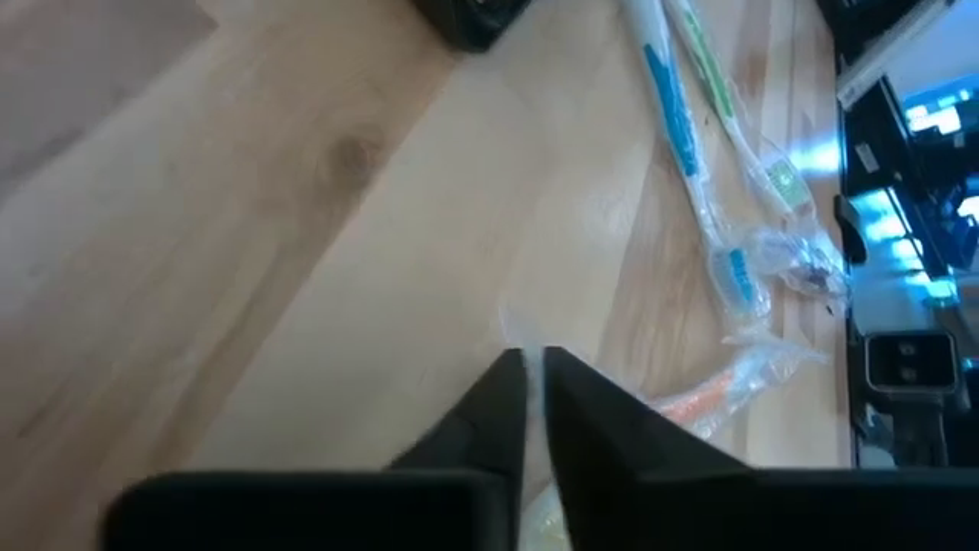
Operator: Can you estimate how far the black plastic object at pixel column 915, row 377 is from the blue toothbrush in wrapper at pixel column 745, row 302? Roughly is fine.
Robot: 18 cm
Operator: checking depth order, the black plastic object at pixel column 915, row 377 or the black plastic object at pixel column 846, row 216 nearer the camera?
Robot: the black plastic object at pixel column 915, row 377
